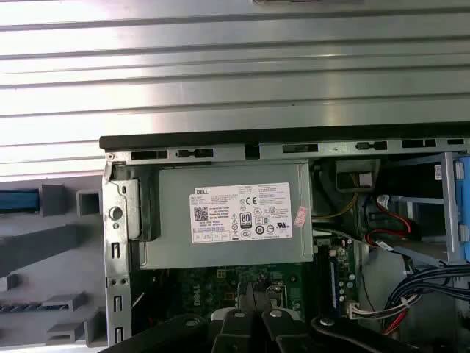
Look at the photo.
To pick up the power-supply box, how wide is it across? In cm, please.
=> 7.6 centimeters
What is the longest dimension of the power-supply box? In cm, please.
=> 11.5 centimeters
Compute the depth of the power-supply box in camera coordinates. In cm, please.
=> 22.2 centimeters
